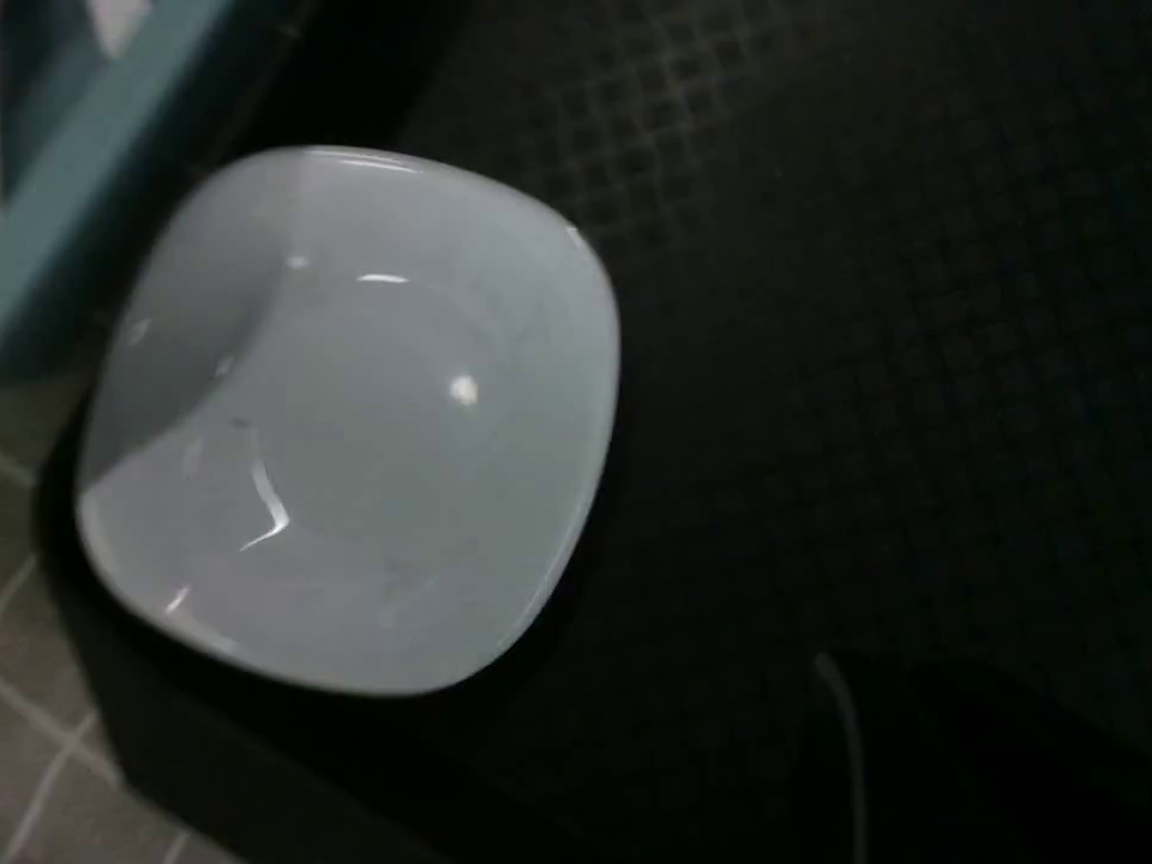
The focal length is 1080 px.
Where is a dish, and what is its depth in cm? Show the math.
Pixel: (349, 427)
Opposite edges: (270, 675), (435, 163)
Span in pixels = √((435 − 270)² + (675 − 163)²) = 538 px
Actual span ≈ 13.8 cm
Distance = focal length × actual span ÷ span in pixels = 1080 × 13.8 ÷ 538 = 27.7 cm
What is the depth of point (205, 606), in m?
0.28
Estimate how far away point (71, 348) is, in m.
0.30
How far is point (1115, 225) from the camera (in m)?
0.28
